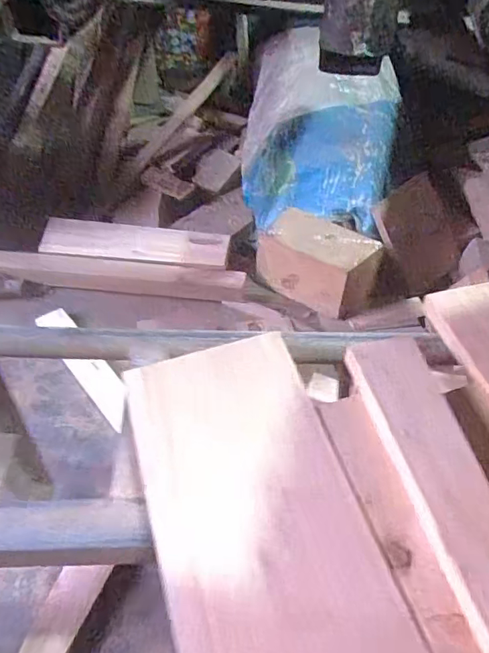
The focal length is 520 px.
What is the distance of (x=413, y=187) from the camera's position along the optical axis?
1158 mm

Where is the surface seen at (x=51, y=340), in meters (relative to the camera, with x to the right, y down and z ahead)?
(-0.189, 0.014, 0.509)

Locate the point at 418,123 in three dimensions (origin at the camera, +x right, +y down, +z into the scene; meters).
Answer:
(0.395, -0.461, 1.172)

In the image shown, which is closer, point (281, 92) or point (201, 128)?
point (281, 92)

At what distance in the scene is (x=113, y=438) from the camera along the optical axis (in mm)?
883

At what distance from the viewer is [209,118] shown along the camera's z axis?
1325mm

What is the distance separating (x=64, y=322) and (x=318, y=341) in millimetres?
686

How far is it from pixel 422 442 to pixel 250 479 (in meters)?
0.139

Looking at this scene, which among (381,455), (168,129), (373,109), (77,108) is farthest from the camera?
(168,129)

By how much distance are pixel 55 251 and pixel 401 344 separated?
2.749ft

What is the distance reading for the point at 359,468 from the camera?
1.320 feet

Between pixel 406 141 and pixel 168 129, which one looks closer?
pixel 406 141

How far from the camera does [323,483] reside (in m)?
0.385

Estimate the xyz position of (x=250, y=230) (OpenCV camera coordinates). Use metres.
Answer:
(0.014, -0.216, 1.161)

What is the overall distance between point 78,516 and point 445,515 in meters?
0.274

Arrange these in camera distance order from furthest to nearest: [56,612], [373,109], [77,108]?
[77,108], [373,109], [56,612]

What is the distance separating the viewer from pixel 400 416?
0.420m

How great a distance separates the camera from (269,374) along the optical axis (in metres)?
0.447

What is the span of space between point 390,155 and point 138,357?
0.852 metres

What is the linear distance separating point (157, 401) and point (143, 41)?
1301mm

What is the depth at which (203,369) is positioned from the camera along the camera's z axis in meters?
0.461

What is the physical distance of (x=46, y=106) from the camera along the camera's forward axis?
1.191 meters
